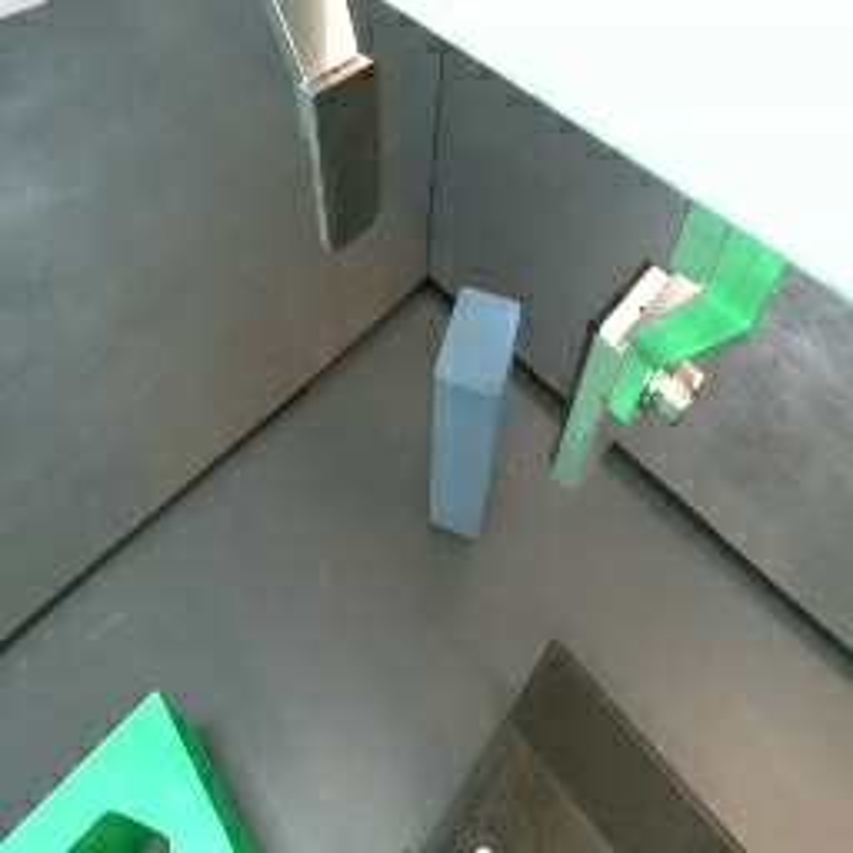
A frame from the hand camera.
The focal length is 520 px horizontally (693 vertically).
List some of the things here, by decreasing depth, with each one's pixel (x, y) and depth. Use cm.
1. blue rectangular block: [471, 371]; 24.2 cm
2. green plastic part: [151, 778]; 20.9 cm

